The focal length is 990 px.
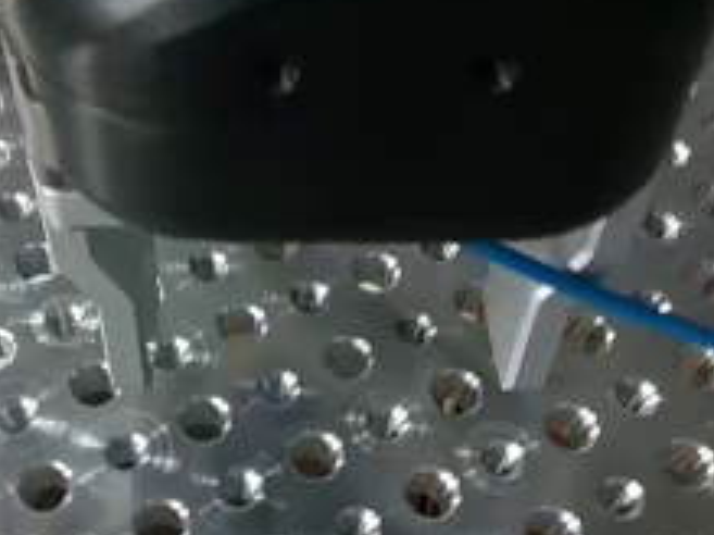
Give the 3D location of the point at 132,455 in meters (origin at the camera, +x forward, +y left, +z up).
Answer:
(0.163, 0.038, -0.032)

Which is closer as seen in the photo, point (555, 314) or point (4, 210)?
point (555, 314)

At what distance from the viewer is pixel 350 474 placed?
165 millimetres

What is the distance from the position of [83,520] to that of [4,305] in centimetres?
4.4

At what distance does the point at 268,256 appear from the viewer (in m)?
0.187

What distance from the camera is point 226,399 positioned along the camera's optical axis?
169 mm

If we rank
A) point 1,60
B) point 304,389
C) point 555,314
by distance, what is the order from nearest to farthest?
point 555,314, point 304,389, point 1,60

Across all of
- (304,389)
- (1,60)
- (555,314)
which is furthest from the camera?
(1,60)

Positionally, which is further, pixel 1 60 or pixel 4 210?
pixel 1 60

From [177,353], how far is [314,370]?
0.081 ft

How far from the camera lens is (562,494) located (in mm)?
168

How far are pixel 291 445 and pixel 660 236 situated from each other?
0.288ft

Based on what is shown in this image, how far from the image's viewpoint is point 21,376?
0.166m

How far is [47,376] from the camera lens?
167 millimetres

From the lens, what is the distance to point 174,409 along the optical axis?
0.547 ft

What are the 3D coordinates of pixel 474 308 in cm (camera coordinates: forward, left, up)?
(18.8, -2.2, -0.8)

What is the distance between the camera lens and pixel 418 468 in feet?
0.549

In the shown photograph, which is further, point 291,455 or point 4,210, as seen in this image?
point 4,210

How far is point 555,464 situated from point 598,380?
20mm

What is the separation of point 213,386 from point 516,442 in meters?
0.053

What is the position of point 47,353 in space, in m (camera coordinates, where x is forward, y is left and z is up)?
(0.169, 0.054, -0.015)

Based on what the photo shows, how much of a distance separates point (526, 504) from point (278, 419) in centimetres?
4.3

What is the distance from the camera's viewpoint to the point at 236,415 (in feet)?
0.551
